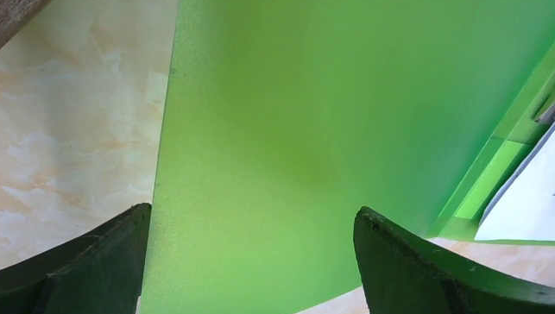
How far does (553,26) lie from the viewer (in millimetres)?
227

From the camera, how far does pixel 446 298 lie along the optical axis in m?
0.079

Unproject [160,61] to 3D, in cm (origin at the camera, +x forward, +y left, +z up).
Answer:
(17.8, 5.7, 4.6)

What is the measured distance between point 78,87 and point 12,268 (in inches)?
4.58

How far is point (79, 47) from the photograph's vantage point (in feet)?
0.542

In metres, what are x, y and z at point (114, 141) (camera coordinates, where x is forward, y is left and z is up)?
(0.195, 0.088, 0.008)

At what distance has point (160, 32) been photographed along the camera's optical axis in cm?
17.1

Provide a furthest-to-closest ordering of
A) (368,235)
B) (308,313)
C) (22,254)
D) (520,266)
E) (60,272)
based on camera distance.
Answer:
(520,266) > (308,313) > (22,254) > (368,235) > (60,272)

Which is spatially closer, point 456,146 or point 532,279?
point 456,146

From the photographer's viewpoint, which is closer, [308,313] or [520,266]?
[308,313]

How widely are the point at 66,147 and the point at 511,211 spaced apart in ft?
1.063

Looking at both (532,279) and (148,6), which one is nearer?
(148,6)

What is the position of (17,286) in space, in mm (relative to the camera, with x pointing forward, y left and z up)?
(66, 49, -25)

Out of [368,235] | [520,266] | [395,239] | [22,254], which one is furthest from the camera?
[520,266]

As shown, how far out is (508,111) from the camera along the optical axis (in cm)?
25.8

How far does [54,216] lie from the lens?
210 millimetres

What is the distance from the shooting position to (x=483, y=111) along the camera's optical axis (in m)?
0.254

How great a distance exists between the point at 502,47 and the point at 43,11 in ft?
0.793

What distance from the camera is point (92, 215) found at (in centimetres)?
21.7

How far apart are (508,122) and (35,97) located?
0.942ft

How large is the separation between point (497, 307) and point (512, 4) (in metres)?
0.203

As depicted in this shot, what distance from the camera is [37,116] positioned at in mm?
177

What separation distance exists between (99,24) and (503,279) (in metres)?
0.174
